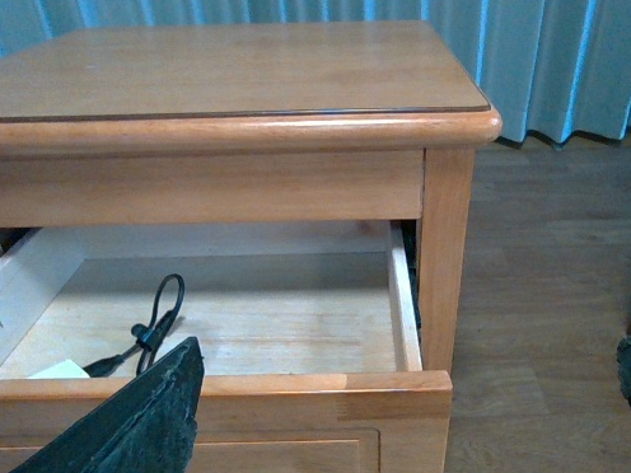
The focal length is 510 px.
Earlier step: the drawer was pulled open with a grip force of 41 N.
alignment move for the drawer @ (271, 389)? Left 5.6 cm / down 13.7 cm
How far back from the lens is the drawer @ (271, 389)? Approx. 27.1 cm
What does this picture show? It shows a wooden piece of furniture with an open drawer that holds a bundled black cord and a small pale item.
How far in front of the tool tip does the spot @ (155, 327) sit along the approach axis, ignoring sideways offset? Approx. 27.7 cm
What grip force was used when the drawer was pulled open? The grip force was 41 N.
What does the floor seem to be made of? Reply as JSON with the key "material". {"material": "wood or wood-look planks"}
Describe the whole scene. A brown wooden piece of furniture stands on a wood-look floor with one drawer pulled open. Inside the drawer are a tied black cord and a small pale item near the left front. Blue curtains hang in the background, and dark gripper parts show at the edges of the view.
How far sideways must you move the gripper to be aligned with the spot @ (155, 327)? Left 19.5 cm
